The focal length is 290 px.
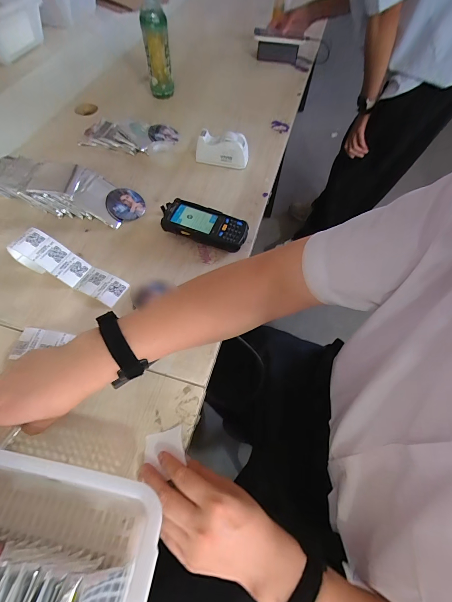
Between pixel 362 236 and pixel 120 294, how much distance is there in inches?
14.64

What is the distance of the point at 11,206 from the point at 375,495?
0.76 metres

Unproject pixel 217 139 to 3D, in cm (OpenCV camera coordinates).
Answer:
(-2.0, -36.1, 65.3)

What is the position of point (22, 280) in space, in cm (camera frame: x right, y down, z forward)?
(-35.0, -3.5, 50.5)

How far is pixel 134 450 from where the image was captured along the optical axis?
0.37 m

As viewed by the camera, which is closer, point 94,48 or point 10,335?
point 10,335

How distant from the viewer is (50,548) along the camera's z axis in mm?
312

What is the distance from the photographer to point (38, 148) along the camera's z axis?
0.79m

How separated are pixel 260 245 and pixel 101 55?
0.97 m

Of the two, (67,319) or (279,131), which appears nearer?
(67,319)

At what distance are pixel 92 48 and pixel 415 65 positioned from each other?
1.08 meters

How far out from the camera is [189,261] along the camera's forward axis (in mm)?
523

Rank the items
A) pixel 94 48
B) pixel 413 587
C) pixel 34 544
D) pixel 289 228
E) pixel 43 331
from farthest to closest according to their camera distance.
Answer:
pixel 289 228
pixel 94 48
pixel 43 331
pixel 34 544
pixel 413 587

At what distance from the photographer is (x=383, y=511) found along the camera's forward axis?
1.090 ft

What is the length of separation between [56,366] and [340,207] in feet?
3.98

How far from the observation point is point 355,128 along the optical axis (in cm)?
101.0

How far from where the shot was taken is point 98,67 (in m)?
1.07

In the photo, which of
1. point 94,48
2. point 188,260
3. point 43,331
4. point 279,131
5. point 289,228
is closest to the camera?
point 43,331

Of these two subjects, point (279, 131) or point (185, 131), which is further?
point (185, 131)

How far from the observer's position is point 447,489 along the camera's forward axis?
25.7 centimetres

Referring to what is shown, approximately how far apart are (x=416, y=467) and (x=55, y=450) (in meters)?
0.41

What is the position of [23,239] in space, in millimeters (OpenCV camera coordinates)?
(-335, -101, 485)

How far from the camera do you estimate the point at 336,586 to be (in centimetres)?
31.2
